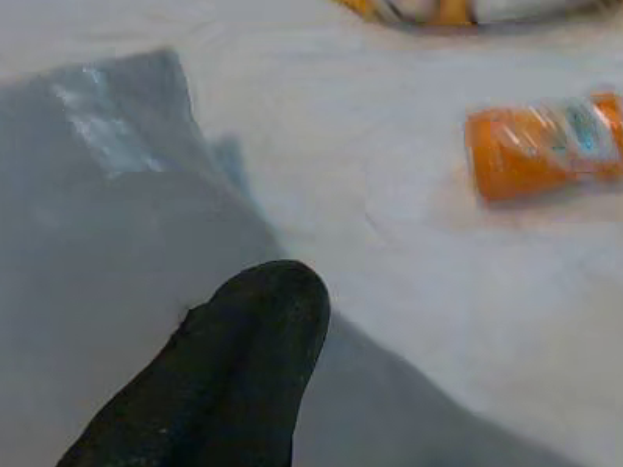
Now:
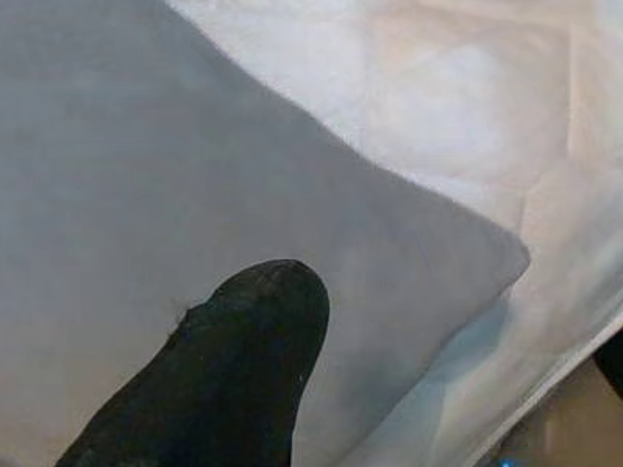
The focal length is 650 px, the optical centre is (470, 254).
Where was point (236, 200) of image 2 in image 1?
out of view
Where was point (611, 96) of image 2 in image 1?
out of view
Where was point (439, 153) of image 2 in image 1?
[548, 385]
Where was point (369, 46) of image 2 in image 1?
[475, 278]
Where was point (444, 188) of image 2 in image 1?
[555, 423]
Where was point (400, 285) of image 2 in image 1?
out of view
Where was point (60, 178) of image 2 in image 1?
hidden
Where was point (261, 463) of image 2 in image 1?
on the gripper
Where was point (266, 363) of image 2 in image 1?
on the gripper
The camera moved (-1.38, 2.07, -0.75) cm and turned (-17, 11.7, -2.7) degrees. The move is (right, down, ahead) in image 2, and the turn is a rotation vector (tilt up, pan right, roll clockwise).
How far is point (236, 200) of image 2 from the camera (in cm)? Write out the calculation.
In image 1: out of view, so can't triangulate
Estimated depth ≈ 19.8 cm
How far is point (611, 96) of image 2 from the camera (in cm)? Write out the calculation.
In image 1: out of view, so can't triangulate
Estimated depth ≈ 37.9 cm
